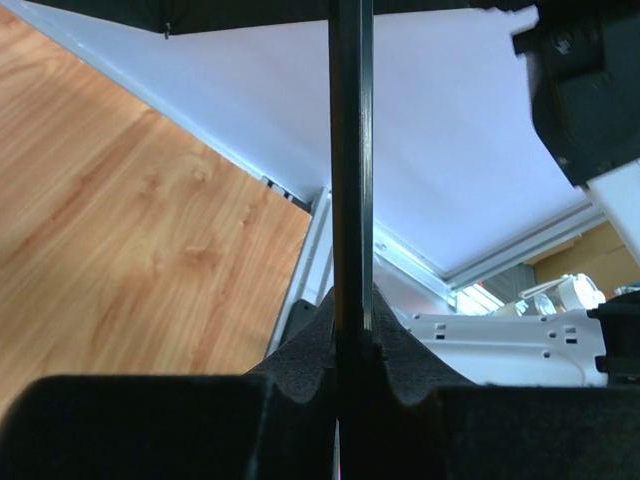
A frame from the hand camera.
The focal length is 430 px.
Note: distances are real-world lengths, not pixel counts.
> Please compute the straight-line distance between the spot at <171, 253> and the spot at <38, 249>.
about 12.2 centimeters
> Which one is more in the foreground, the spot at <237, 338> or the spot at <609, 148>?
the spot at <609, 148>
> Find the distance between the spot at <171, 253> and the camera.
about 49.8 centimeters
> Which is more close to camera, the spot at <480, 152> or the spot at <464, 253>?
the spot at <480, 152>
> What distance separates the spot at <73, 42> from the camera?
about 55.3 centimeters
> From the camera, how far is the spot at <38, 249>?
about 42.2 centimeters
